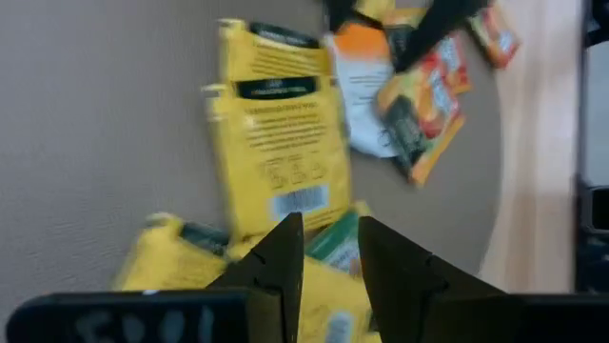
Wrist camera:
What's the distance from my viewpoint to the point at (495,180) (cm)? The point at (495,180) sits about 24 centimetres away.
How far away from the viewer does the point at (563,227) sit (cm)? About 28 centimetres from the camera.
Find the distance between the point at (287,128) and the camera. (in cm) It's about 15 centimetres away.
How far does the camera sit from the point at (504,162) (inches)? About 10 inches from the camera.
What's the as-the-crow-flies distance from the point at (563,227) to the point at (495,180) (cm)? I'd say 11 centimetres.
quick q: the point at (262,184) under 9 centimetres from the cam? No
